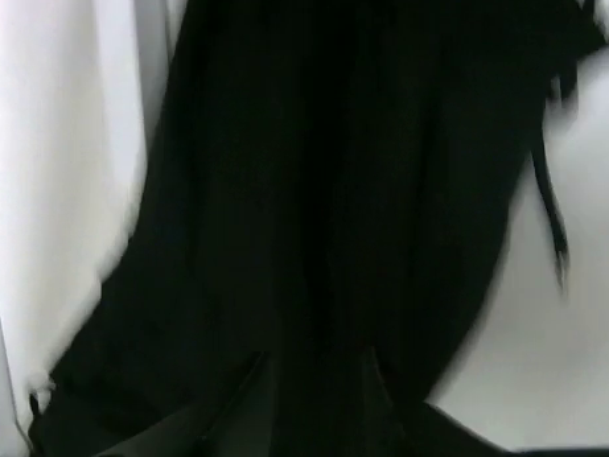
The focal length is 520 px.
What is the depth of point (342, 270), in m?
0.258
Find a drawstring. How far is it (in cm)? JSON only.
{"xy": [567, 82], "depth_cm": 20.1}
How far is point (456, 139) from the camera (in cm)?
22.2
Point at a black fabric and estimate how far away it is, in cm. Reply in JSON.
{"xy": [350, 128], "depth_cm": 23.9}
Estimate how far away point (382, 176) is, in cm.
23.6
